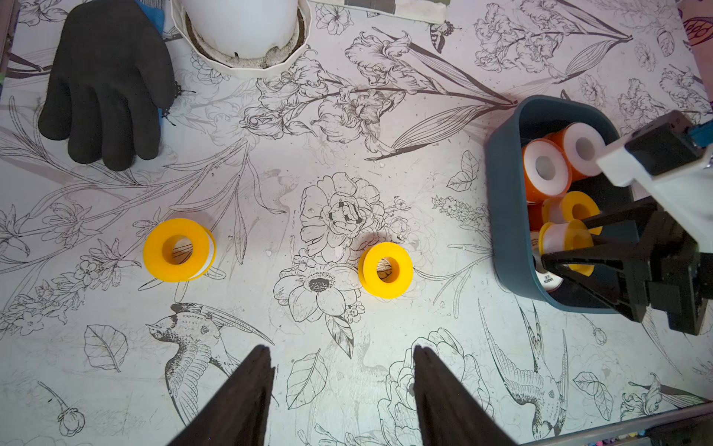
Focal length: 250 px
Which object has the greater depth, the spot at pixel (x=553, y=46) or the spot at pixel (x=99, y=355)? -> spot at pixel (x=553, y=46)
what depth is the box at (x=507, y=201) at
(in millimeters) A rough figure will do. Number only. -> 306
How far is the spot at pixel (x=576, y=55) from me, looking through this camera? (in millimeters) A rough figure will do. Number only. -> 435
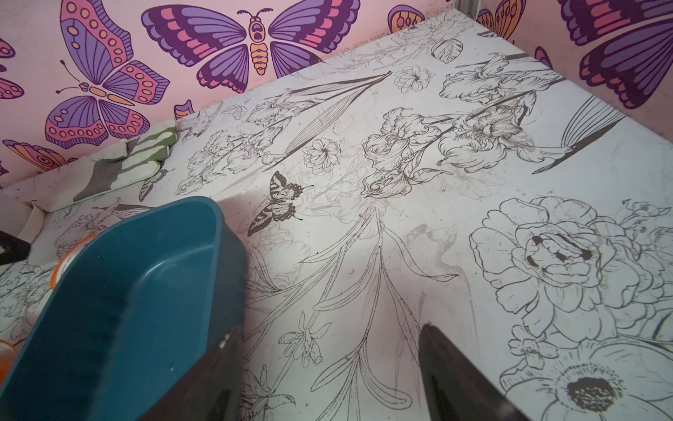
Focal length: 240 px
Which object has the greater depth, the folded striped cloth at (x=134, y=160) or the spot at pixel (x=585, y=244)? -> folded striped cloth at (x=134, y=160)
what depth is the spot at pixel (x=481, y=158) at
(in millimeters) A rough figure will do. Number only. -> 244
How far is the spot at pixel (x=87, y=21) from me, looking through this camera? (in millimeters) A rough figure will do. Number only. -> 395
